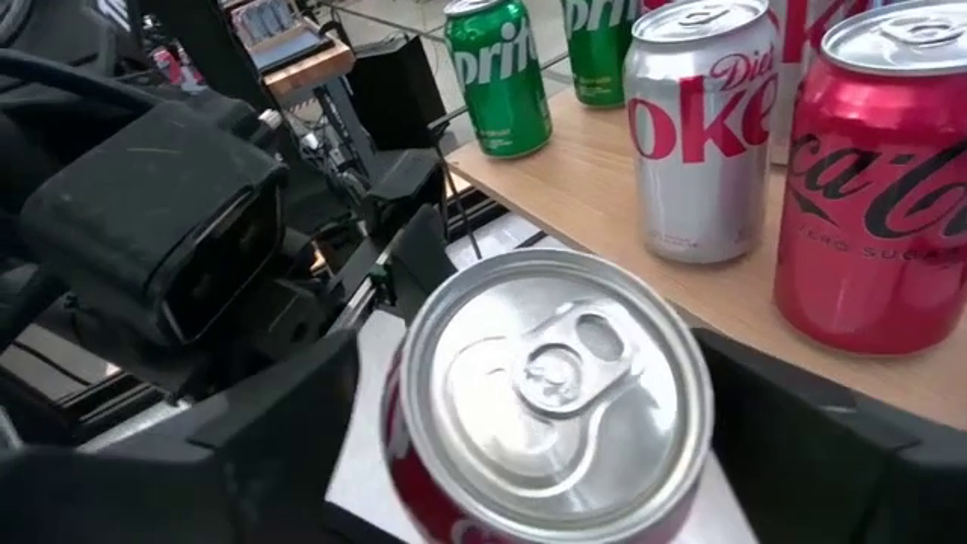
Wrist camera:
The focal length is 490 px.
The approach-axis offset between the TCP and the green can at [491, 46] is 11.6 inches.
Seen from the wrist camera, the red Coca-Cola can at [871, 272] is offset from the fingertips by 5.1 inches to the right.
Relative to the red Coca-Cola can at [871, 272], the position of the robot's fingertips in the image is lower.
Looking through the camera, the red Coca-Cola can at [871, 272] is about 6.9 inches away.
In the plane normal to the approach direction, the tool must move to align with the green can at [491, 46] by 0.2 inches to the left and 3.4 inches up.
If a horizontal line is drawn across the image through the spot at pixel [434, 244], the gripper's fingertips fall below it.
